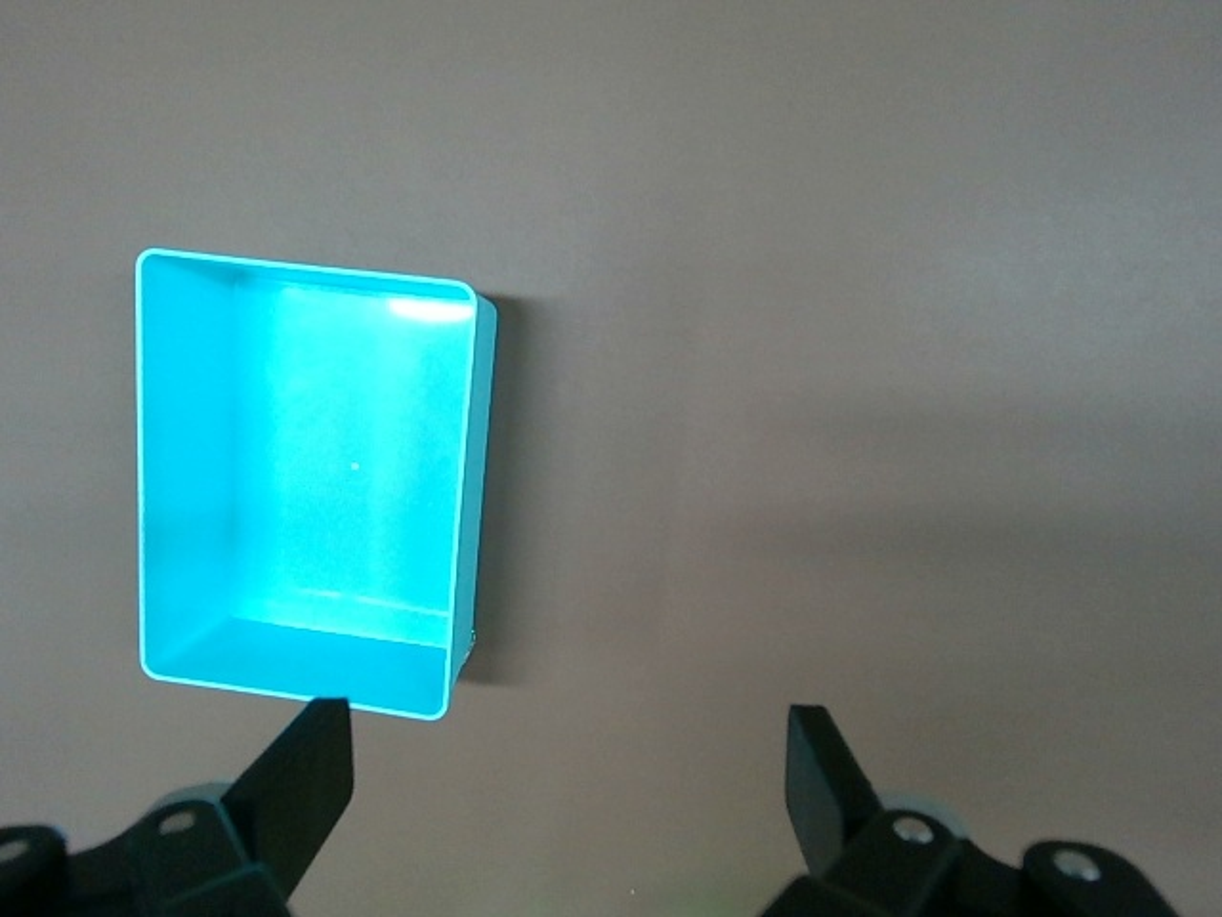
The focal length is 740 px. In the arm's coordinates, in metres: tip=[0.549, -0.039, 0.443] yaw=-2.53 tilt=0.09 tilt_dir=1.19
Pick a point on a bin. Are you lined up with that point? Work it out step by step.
Bin: at (463, 478)
Where the gripper would land: (645, 467)
Gap right in the image ≈ -0.124 m
Gap up in the image ≈ 0.008 m
Image right, in the arm's axes = (cos(yaw), sin(yaw)) = (cos(-2.53), sin(-2.53)) = (-0.819, -0.574)
Image up, in the arm's axes = (-sin(yaw), cos(yaw)) = (0.574, -0.819)
Move = gap right × image right + gap up × image up = -0.124 × (-0.819, -0.574) + 0.008 × (0.574, -0.819) = (0.106, 0.065) m
Target = tip + move = (0.549, -0.039) + (0.106, 0.065) = (0.655, 0.026) m
Length of the move = √(0.106² + 0.065²) = 0.124 m
Lined up (within 0.02 m)? 0.124 ≥ 0.02, so no
